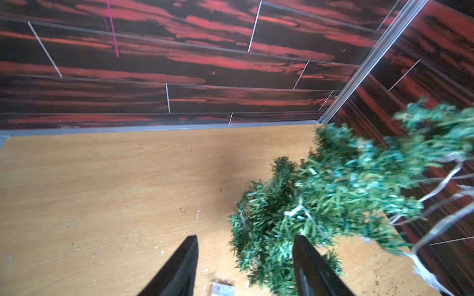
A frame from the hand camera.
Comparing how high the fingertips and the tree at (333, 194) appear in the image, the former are lower.
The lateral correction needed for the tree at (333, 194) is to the right.
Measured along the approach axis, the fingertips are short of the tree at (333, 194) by 7.2 cm.
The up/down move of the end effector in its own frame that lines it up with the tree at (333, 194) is 2.9 cm down.
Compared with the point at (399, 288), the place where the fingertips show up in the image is higher.
